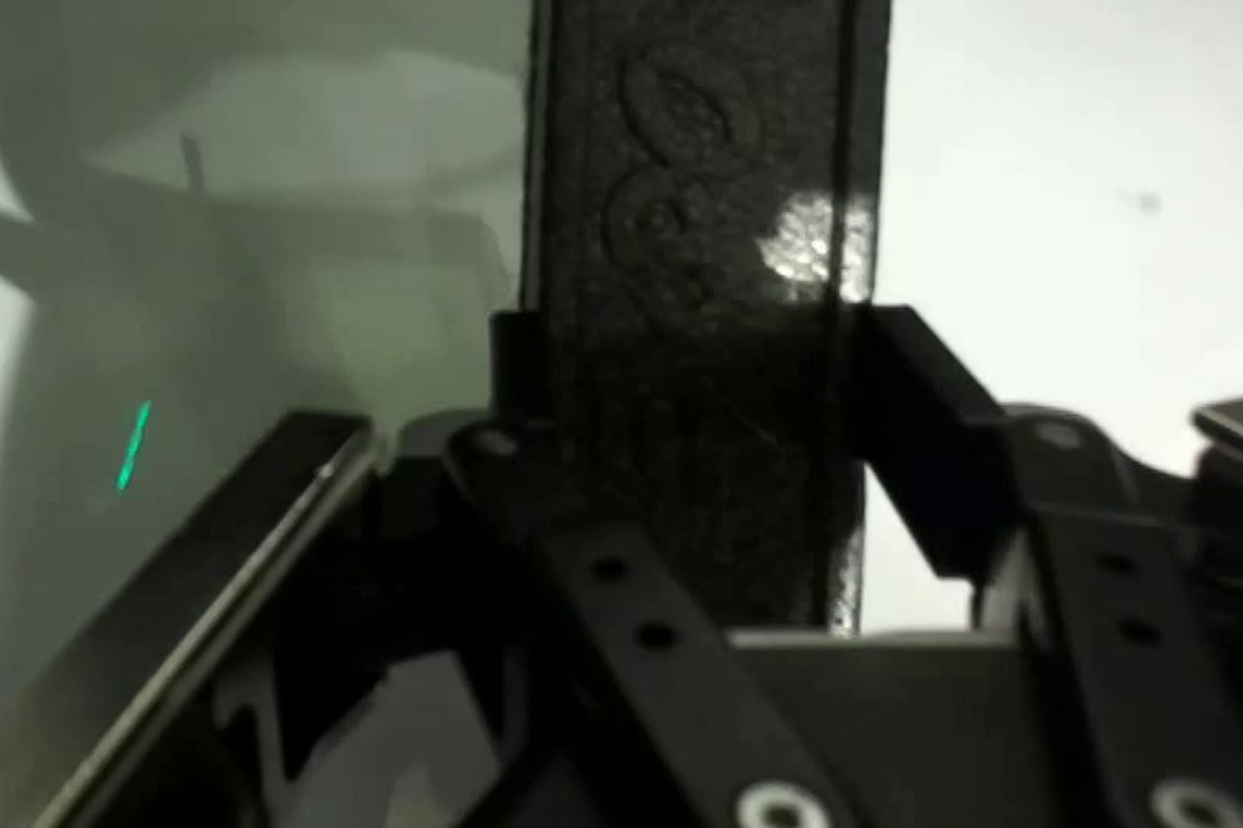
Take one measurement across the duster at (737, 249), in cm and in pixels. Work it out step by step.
Real span ~ 5.1 cm
Edge pixels: (521, 237), (876, 257)
Span in pixels = sqrt((876 - 521)**2 + (257 - 237)**2) = 356 px
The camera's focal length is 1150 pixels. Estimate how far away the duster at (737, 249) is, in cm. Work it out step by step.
Distance from the camera = focal length * real span / span in pixels = 1150 * 5.1 / 356 = 16.5 cm
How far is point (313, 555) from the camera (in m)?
0.10
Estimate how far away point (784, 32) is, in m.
0.17
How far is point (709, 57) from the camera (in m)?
0.17
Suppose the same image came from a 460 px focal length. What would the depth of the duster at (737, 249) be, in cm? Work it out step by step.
Distance from the camera = focal length * real span / span in pixels = 460 * 5.1 / 356 = 6.6 cm
